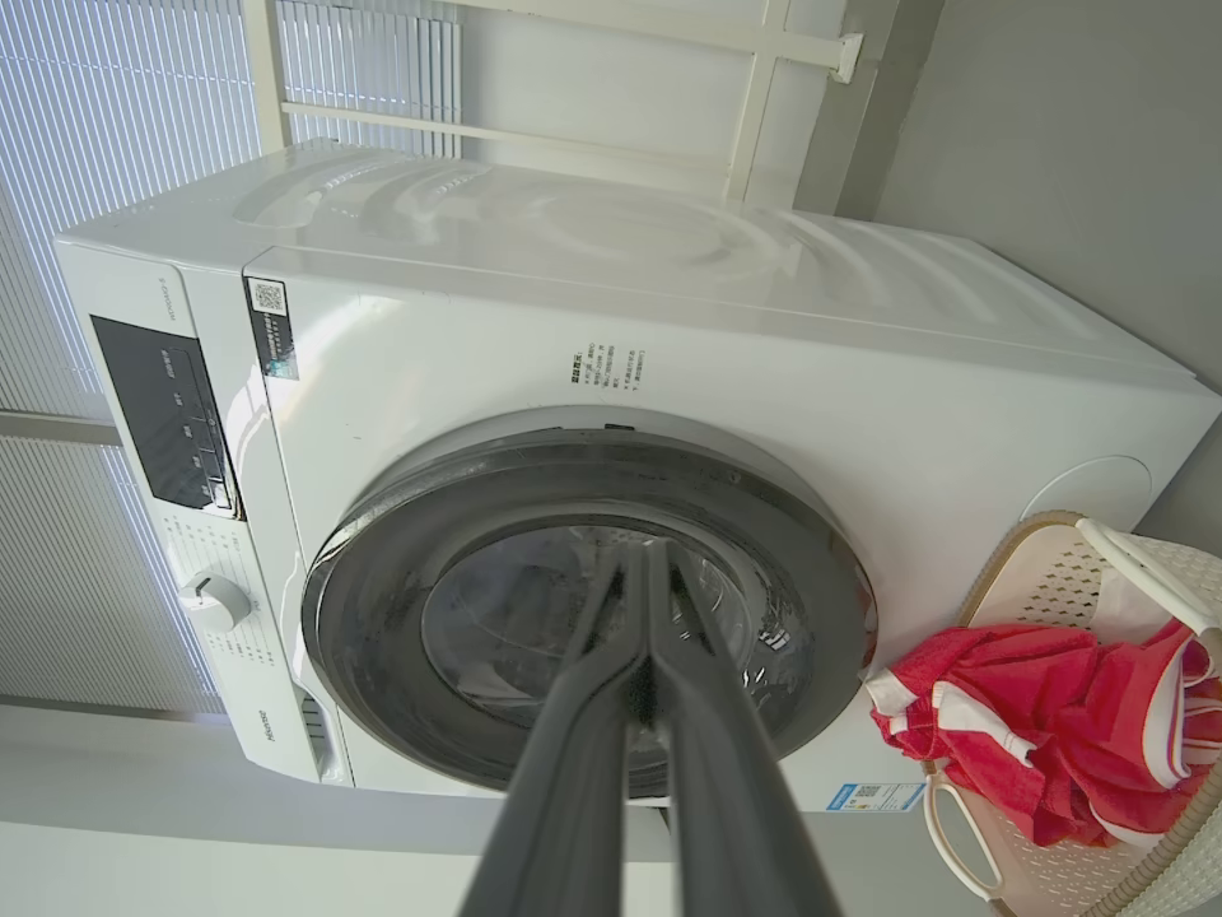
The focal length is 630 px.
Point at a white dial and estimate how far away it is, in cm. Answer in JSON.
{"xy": [213, 600], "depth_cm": 53.0}
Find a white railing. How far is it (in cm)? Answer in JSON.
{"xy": [761, 36], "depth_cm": 100.5}
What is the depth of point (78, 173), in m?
1.179
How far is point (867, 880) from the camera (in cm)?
90.3
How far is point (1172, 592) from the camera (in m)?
0.362
